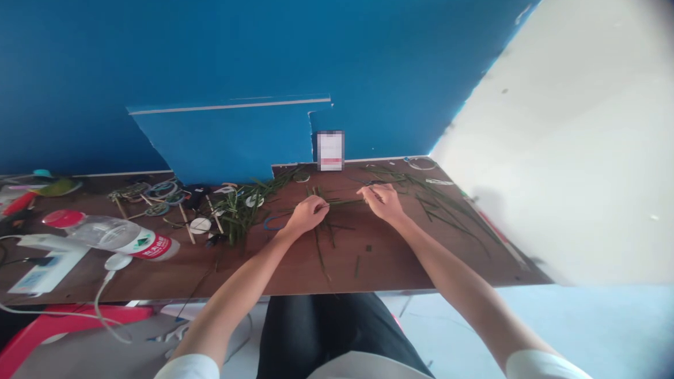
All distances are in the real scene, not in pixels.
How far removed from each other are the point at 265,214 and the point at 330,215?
17.5 centimetres

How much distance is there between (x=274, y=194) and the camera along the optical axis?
0.521 m

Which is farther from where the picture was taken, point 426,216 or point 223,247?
point 426,216

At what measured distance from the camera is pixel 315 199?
0.429 m

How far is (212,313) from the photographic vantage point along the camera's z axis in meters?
0.262

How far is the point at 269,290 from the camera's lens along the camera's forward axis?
0.334m

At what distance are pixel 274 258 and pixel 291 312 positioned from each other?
10.03 inches

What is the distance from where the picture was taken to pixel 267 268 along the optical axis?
1.082 feet

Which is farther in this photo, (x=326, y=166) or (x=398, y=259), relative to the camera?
(x=326, y=166)

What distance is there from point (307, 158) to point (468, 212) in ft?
1.507

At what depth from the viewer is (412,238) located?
1.279 feet

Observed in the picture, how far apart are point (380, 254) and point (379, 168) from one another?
36.3 cm

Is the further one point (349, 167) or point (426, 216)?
point (349, 167)

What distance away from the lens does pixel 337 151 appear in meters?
0.557

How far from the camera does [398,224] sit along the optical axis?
0.401 meters

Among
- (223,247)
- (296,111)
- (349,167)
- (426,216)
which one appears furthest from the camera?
(349,167)

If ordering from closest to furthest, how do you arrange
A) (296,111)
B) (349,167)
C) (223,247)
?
(223,247)
(296,111)
(349,167)

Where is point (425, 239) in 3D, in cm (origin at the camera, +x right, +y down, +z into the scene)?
(17.1, 13.1, 38.2)

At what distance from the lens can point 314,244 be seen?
0.409 metres

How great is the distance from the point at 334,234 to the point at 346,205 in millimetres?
113

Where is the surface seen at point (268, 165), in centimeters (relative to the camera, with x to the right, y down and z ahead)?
(-20.6, -9.4, 52.0)

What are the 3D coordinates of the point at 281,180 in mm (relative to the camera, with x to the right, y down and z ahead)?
(-179, -40, 564)

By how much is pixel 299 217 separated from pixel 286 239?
0.067 metres
